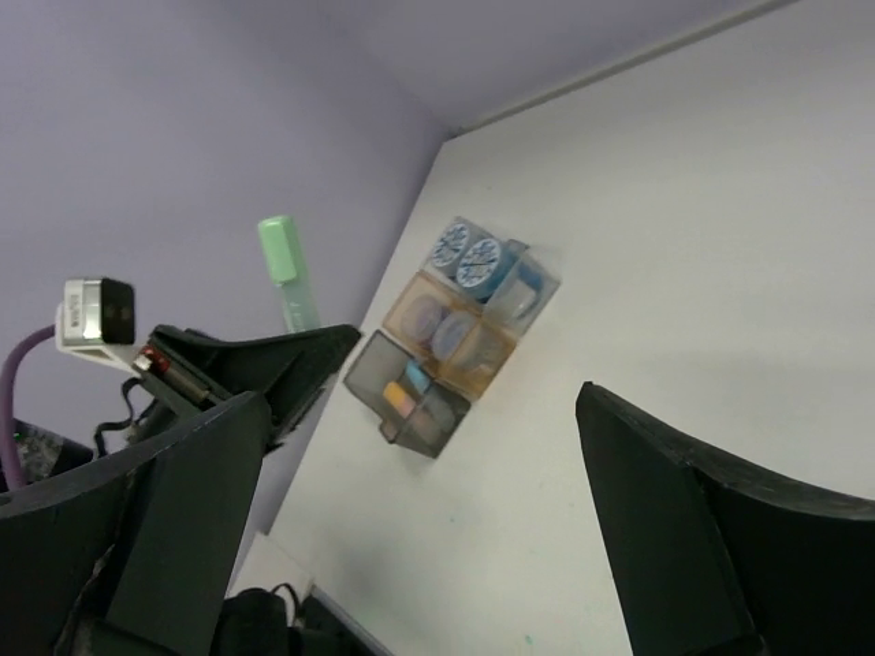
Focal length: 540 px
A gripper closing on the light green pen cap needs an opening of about 2.4 cm.
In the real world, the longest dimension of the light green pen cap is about 4.1 cm.
